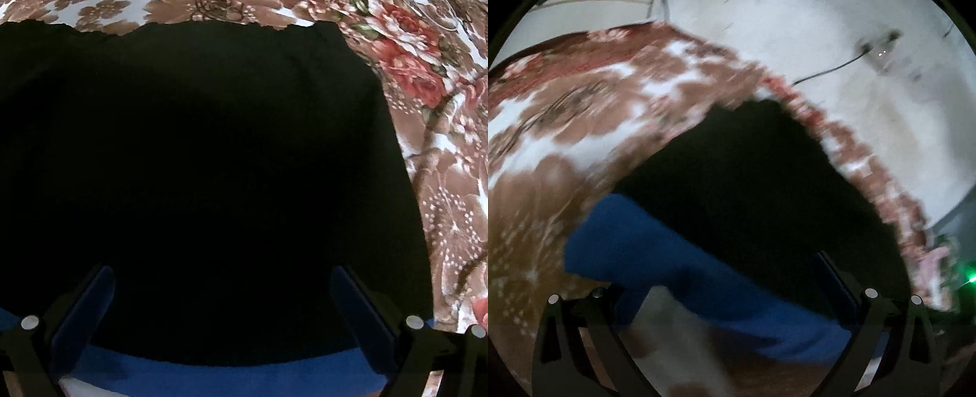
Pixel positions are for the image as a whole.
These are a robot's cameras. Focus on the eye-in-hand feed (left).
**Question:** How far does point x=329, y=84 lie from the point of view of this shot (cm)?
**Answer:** 19.0 cm

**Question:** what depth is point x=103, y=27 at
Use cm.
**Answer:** 27.4 cm

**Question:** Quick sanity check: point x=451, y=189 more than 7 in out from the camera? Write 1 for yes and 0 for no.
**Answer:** 1

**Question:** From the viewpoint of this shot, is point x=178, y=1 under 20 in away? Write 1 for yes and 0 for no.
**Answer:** 1

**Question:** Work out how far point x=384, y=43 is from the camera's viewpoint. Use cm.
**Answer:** 32.9 cm

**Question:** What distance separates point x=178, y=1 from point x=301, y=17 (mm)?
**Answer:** 190 mm

